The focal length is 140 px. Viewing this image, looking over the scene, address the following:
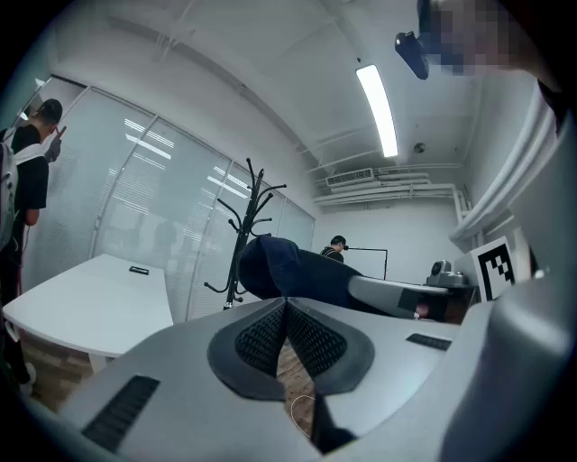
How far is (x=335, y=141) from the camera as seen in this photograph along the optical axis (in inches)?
78.83

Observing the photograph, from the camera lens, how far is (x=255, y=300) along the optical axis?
1887 mm

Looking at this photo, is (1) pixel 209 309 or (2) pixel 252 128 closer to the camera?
(1) pixel 209 309

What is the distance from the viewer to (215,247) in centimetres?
146.4

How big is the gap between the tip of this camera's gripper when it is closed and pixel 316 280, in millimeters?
51

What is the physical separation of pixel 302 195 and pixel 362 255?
1.626 m

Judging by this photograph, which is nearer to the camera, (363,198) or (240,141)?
(240,141)

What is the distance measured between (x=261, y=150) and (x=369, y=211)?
2.302m

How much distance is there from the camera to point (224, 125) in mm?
1423

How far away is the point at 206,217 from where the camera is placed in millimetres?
1392

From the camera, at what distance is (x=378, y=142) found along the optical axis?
1.710 m

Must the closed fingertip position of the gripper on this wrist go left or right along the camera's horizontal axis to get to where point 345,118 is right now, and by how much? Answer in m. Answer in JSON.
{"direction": "right", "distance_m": 0.841}

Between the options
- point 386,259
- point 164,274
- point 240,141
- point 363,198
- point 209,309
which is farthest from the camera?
point 363,198

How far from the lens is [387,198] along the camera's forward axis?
2.141 m

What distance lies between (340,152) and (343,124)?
0.568m

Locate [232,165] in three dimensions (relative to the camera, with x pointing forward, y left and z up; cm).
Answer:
(155.3, 70.1, 82.4)

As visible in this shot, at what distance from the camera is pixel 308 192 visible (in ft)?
9.214

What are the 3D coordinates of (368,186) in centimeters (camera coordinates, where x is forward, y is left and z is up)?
(214.5, -142.7, 78.8)

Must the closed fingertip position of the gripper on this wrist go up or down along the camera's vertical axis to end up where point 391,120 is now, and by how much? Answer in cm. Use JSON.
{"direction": "up", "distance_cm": 117.5}

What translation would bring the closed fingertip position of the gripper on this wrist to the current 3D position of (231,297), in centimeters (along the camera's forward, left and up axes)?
(49.5, 28.7, -27.6)

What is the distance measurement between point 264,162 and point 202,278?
70.90 inches

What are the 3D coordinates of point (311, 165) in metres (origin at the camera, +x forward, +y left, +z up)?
(2.819, -0.525, 1.445)

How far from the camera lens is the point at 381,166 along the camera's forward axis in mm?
2115

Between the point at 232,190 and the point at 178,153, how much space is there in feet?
2.464

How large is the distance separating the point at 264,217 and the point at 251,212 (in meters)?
1.343

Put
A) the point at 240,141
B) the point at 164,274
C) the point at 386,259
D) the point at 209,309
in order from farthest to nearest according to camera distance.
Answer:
the point at 386,259 > the point at 240,141 > the point at 209,309 > the point at 164,274

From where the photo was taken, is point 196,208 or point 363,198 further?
point 363,198
